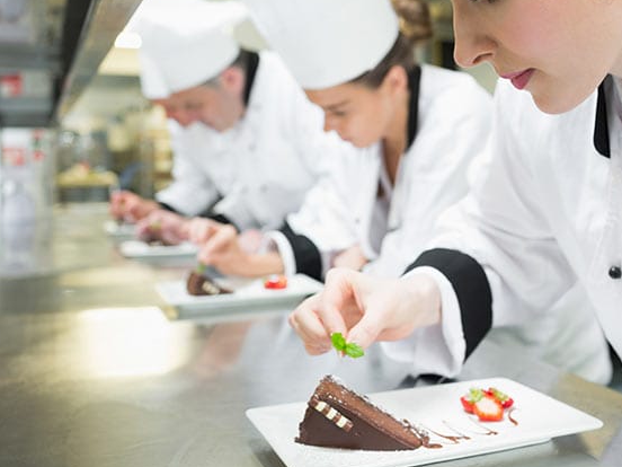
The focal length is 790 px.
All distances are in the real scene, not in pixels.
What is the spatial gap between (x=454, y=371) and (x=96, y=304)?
2.86 ft

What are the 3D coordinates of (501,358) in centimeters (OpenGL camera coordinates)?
(28, -19, -117)

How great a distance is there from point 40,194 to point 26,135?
292mm

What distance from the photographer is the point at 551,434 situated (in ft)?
2.55

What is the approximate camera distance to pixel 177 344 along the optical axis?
1298 mm

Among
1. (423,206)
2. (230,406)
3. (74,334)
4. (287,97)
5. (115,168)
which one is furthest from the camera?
(115,168)

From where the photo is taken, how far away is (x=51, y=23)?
1.65 meters

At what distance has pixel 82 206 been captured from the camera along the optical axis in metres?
4.82

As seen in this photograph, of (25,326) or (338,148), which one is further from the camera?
(338,148)

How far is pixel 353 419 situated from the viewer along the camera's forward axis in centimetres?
76

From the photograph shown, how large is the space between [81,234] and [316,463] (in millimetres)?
2576

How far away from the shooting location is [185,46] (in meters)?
2.69

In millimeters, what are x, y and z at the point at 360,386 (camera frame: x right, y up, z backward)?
(65, -201, -1048)

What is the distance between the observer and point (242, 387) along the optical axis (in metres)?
1.05

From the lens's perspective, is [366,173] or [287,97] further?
[287,97]

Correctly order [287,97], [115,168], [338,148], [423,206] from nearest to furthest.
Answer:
[423,206]
[338,148]
[287,97]
[115,168]

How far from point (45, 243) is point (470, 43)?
2217 millimetres

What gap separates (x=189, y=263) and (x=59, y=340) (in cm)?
96

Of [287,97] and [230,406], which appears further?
[287,97]

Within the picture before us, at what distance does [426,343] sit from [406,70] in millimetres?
1017

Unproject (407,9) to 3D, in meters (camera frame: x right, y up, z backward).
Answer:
(0.28, 0.66, -2.30)

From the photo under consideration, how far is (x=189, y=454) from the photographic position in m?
0.81

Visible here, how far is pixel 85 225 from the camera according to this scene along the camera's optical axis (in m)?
3.55
